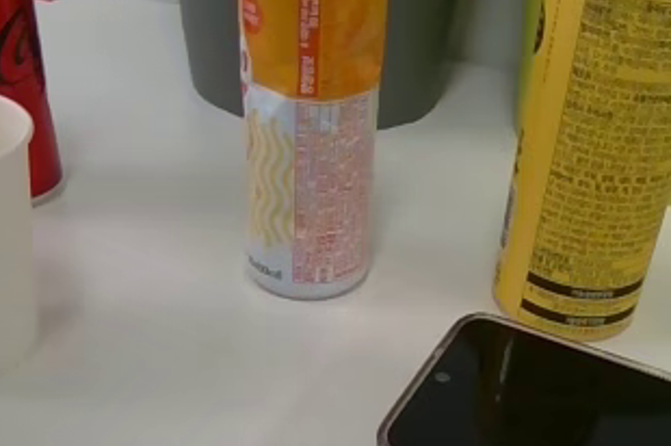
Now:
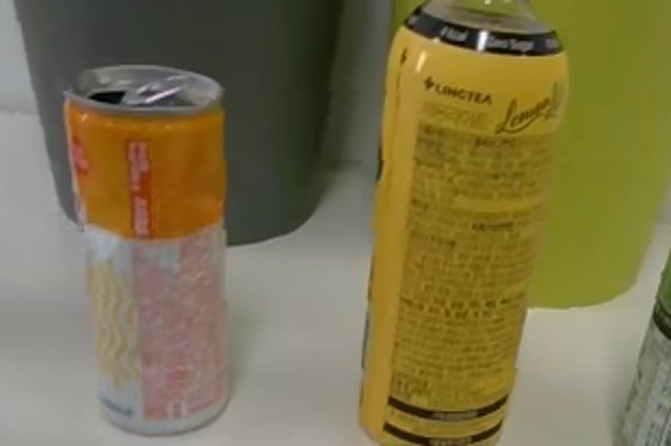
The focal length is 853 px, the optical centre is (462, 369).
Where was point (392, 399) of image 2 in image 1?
[532, 275]
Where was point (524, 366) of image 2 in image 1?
[652, 259]
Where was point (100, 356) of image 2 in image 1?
[254, 217]
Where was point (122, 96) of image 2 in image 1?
out of view
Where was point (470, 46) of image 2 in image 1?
out of view
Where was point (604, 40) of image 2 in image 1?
out of view
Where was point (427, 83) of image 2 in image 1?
out of view
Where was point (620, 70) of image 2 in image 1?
out of view
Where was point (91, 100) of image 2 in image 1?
out of view
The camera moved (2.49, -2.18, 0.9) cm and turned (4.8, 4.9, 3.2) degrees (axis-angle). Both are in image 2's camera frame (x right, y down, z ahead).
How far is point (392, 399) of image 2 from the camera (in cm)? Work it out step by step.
Match in image 1: (532, 275)
Lens distortion: small
With the camera's turn undone = (532, 275) rotated by (-4.8, -4.9, -3.2) degrees = (455, 345)
Shift in x = 455 - 392 = 63 px
Pixels from centre = 455 - 462 = -7 px
Depth = (focal length × move right - pixels from centre × move ahead) / shift = (853 × 2.49 - (-7) × 0.9) / 63 = (2123.97 - (-6.3)) / 63 = 2130.27 / 63 = 33.8 cm
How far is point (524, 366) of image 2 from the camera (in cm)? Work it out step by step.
Match in image 1: (652, 259)
Lens distortion: small
With the camera's turn undone = (652, 259) rotated by (-4.8, -4.9, -3.2) degrees = (571, 324)
Shift in x = 571 - 524 = 47 px
Pixels from centre = 571 - 462 = 109 px
Depth = (focal length × move right - pixels from centre × move ahead) / shift = (853 × 2.49 - 109 × 0.9) / 47 = (2123.97 - 98.1) / 47 = 2025.87 / 47 = 43.1 cm
